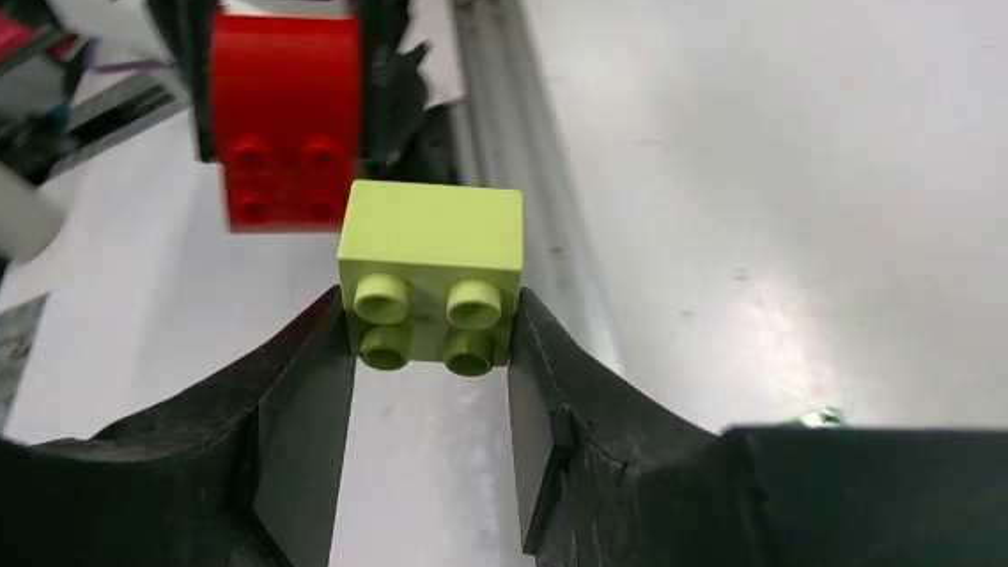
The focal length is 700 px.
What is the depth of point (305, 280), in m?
0.58
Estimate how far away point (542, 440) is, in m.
0.08
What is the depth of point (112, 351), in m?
0.65
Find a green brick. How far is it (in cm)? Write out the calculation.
Position in the image: (429, 257)
Opposite edges: (341, 272), (519, 284)
Apparent span = sqrt((519 - 341)^2 + (284 - 272)^2) = 178 px
Actual span ≈ 3.1 cm
Distance from the camera = focal length * actual span / apparent span = 700 * 3.1 / 178 = 12.2 cm
